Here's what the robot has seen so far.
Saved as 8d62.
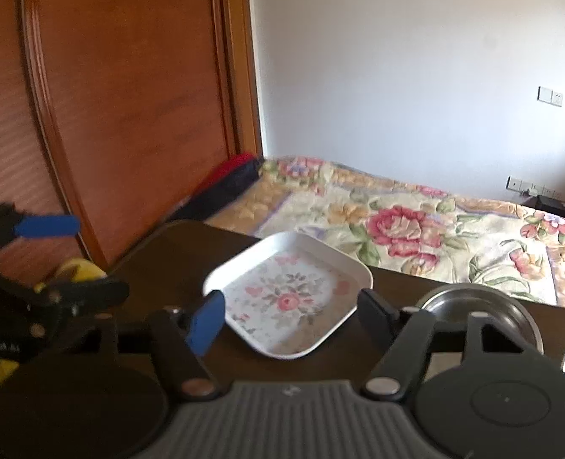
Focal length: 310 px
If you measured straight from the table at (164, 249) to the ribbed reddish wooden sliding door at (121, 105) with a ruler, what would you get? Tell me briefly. The distance is about 549 millimeters.
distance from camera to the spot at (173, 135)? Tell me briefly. Depth: 904 millimeters.
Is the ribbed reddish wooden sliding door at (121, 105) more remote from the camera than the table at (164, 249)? Yep.
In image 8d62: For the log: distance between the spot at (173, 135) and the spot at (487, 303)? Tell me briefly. The distance is about 926 millimeters.
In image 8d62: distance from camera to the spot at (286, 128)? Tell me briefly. 2104 millimeters, roughly.
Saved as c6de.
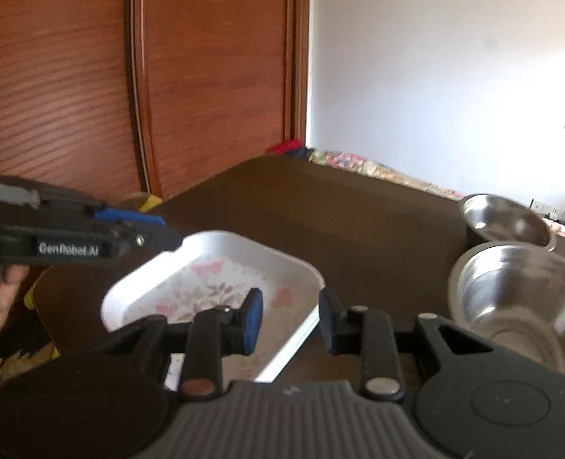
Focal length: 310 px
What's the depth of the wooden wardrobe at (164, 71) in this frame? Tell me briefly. Roughly 728 millimeters.
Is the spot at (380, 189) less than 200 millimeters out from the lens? Nope.
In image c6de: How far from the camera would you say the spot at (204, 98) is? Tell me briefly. Its depth is about 879 millimeters.
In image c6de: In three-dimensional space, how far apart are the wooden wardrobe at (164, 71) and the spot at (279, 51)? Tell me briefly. Somewhere around 521 millimeters.
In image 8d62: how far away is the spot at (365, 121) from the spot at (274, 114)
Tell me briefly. It comes to 659 millimeters.
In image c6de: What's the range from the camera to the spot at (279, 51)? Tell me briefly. Estimated at 1061 millimeters.
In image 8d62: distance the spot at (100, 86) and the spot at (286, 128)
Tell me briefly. Straight line: 1594 millimeters.
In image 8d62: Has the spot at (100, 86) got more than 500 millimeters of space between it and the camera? Yep.
